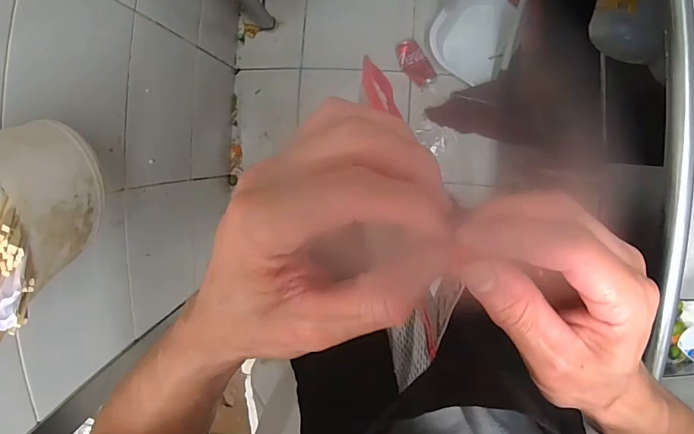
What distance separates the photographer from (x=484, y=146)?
1.24 meters

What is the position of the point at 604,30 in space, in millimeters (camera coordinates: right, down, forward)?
(476, -368, 748)

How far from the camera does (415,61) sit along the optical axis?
47.99 inches

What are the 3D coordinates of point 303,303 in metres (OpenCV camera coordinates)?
(-0.017, 0.033, 0.178)

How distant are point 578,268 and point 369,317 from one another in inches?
3.24

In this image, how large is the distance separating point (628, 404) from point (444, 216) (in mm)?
149

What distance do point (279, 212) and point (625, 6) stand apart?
83.0cm

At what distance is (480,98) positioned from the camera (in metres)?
1.20

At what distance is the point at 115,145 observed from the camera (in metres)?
0.69

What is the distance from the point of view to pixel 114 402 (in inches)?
10.85

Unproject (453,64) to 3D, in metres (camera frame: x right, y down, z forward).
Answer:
(0.278, -0.417, 1.207)

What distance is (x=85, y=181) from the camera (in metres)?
0.39

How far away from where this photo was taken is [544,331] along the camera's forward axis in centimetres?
17.6

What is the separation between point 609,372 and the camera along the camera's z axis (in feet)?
0.57

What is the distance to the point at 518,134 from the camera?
3.676 feet
